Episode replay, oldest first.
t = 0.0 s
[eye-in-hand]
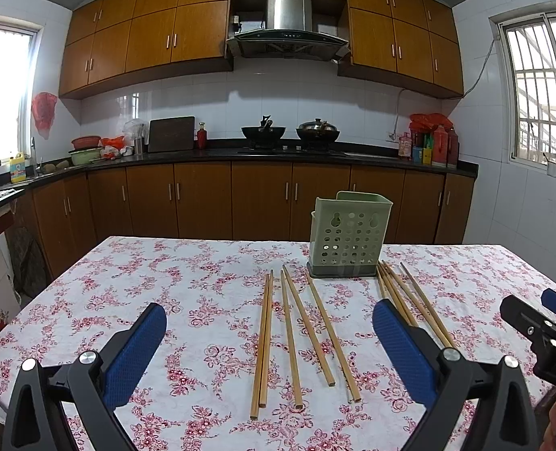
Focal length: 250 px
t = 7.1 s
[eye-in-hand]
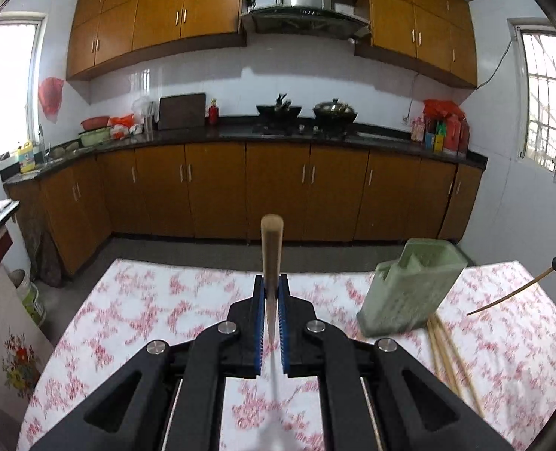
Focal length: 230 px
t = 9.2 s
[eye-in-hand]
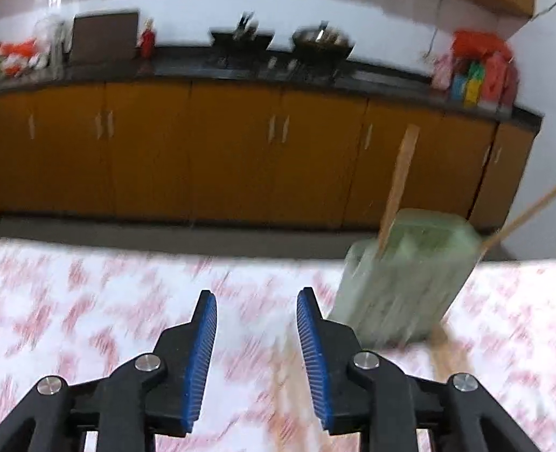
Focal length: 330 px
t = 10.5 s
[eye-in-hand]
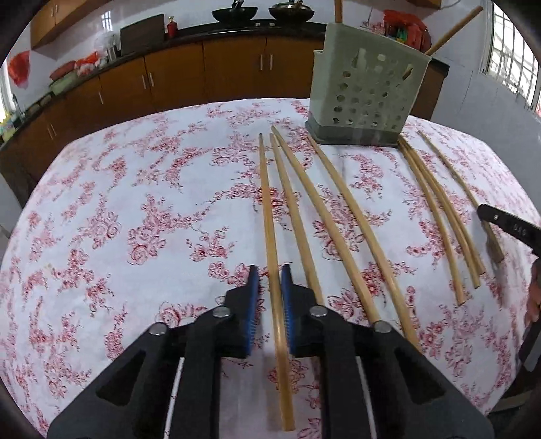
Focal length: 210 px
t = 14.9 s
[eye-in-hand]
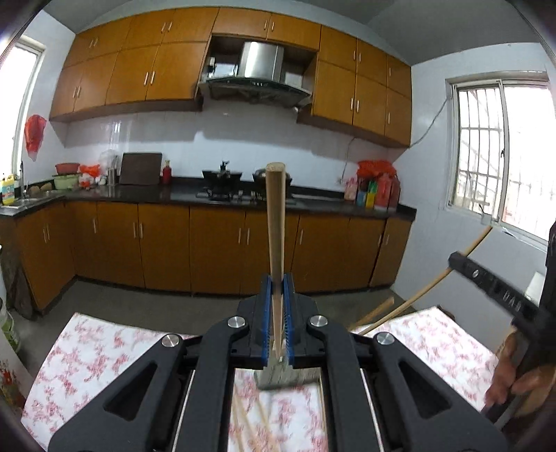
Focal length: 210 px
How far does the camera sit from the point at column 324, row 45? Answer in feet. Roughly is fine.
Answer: 4 feet.
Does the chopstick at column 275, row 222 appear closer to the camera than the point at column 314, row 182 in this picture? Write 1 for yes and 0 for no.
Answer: 1
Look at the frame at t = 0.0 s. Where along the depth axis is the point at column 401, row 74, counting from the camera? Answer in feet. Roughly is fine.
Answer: 5 feet.
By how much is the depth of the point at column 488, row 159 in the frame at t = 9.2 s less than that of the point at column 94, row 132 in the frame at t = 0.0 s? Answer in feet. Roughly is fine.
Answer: 1 foot.
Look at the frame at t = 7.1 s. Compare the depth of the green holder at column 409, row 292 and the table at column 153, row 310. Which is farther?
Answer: The table.
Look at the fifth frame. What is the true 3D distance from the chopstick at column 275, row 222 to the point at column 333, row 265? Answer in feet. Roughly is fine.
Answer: 6 feet.
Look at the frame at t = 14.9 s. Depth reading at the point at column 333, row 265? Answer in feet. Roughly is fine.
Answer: 6 feet.
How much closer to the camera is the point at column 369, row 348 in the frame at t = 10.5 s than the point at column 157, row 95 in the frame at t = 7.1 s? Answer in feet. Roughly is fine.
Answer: 5 feet.
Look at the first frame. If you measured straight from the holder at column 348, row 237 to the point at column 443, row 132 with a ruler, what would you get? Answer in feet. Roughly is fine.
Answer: 6 feet.
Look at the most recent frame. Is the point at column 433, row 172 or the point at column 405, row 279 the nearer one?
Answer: The point at column 433, row 172.
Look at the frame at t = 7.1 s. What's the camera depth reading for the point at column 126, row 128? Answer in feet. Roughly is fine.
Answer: 5 feet.
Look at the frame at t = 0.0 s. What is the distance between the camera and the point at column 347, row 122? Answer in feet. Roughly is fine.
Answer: 6 feet.
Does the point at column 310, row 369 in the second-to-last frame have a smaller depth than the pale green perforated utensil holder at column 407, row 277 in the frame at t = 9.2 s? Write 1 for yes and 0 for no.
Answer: 1
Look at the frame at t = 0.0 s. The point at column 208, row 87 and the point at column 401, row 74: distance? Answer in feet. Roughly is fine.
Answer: 5 feet.
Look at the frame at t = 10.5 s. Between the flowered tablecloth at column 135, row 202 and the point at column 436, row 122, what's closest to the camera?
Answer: The flowered tablecloth at column 135, row 202.
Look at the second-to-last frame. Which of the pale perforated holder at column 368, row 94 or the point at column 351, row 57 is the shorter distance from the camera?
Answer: The point at column 351, row 57.
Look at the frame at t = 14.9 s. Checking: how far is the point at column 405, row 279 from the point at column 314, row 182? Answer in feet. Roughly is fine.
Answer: 4 feet.
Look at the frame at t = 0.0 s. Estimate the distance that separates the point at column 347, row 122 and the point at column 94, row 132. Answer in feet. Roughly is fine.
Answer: 8 feet.
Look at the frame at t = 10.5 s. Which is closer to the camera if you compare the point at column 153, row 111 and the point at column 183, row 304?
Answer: The point at column 183, row 304.
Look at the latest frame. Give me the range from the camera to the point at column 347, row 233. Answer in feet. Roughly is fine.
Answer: 5 feet.
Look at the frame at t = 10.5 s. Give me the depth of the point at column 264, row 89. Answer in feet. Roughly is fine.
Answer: 4 feet.
